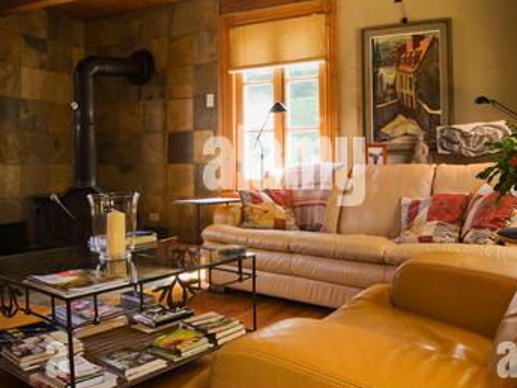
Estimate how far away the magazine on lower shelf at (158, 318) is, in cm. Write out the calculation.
Edges: (133, 323), (186, 307)
True size: about 25.5 cm
Apparent size = sqrt((186 - 133)^2 + (323 - 307)^2) = 55 px
Focal length: about 480 px
Depth = focal length * true size / apparent size = 480 * 25.5 / 55 = 222.5 cm
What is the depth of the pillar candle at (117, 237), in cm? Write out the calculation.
Edges: (116, 209), (116, 259)
True size: about 21.7 cm
Apparent size = 259 - 209 = 50 px
Depth = focal length * true size / apparent size = 480 * 21.7 / 50 = 208.3 cm
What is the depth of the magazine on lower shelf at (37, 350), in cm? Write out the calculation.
Edges: (8, 361), (78, 339)
True size: about 29.6 cm
Apparent size = sqrt((78 - 8)^2 + (361 - 339)^2) = 73 px
Depth = focal length * true size / apparent size = 480 * 29.6 / 73 = 194.6 cm
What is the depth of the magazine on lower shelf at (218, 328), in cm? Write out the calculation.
Edges: (183, 323), (246, 332)
True size: about 29.4 cm
Apparent size = sqrt((246 - 183)^2 + (332 - 323)^2) = 64 px
Depth = focal length * true size / apparent size = 480 * 29.4 / 64 = 220.5 cm
